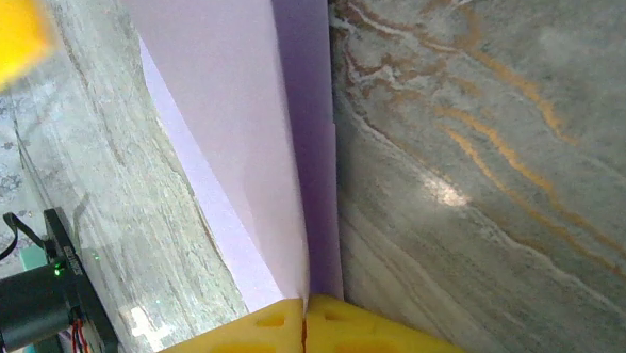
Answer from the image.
(1) left shift needed to align gripper with the paper at (228,84)? Reply YES or NO.
Solution: YES
(2) what is distance of the paper at (228,84) to the camera
Reply in plain English.
Solution: Estimated at 10 centimetres.
(3) What's the tool-frame vertical offset between the gripper's line and the paper at (228,84)? Reply in plain English.
Solution: You need 4 centimetres up.
